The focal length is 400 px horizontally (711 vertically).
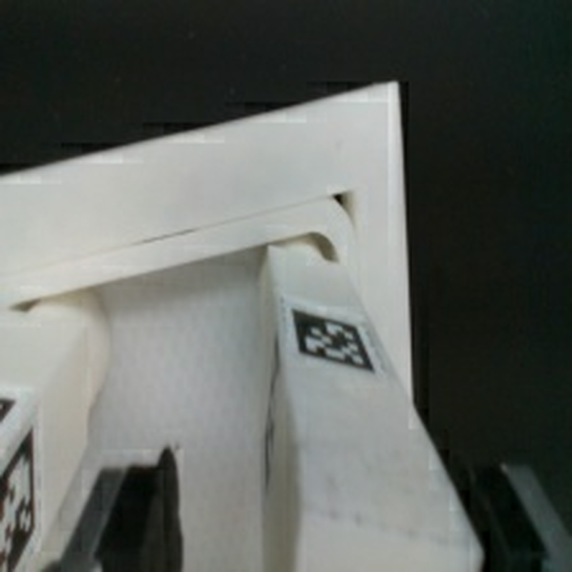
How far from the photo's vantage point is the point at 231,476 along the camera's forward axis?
0.673 ft

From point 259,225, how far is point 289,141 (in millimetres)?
22

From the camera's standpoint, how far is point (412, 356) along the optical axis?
20.5 centimetres

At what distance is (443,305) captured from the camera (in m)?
0.20

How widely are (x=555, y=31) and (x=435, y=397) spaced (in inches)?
4.44

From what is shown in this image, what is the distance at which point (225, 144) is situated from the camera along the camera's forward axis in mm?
155

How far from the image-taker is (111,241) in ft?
0.52

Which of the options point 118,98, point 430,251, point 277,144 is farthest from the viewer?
point 430,251

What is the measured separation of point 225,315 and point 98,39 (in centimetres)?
8.7

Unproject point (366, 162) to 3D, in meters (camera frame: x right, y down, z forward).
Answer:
(0.030, -0.027, 0.161)

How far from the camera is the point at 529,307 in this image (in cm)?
20.6

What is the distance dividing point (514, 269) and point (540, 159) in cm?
3.2

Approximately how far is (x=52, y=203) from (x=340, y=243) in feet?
0.37

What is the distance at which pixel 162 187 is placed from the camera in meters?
0.16

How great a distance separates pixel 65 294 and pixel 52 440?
0.04 m

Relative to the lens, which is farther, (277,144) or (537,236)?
(537,236)

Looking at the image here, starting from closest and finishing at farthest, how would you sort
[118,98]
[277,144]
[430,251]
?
[277,144], [118,98], [430,251]

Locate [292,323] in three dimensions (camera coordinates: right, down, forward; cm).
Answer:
(0.1, 0.7, 11.8)

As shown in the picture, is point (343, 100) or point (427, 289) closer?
point (343, 100)

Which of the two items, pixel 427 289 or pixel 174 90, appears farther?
pixel 427 289

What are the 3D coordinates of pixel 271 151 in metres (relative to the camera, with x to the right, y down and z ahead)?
(-0.007, -0.028, 0.157)

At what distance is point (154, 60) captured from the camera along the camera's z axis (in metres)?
0.18

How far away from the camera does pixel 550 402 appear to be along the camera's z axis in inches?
8.45
